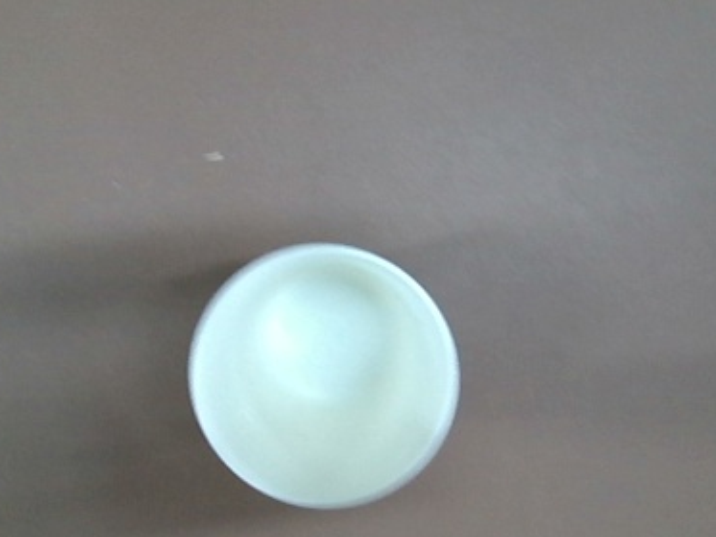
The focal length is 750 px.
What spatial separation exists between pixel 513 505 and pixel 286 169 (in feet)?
0.53

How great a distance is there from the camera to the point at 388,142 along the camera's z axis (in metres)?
0.29

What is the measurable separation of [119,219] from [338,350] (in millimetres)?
99

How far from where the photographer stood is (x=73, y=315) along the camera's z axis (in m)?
0.29

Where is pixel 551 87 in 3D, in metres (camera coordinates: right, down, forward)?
(0.074, -0.069, 0.289)

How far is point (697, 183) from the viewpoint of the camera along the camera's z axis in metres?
0.29

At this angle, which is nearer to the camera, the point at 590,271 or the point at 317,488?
the point at 317,488

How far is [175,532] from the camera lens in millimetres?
291

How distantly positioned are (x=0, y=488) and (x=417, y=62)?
23.4cm

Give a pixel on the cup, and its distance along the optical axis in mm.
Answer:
(323,376), 267 mm

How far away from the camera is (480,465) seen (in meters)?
0.29

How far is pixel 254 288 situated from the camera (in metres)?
0.21

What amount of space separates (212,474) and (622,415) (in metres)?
0.17

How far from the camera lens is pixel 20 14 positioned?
0.28m

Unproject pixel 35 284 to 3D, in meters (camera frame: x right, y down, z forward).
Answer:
(-0.125, 0.006, 0.286)

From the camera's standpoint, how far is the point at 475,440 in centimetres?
29.3

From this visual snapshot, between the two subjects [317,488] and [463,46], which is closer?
[317,488]
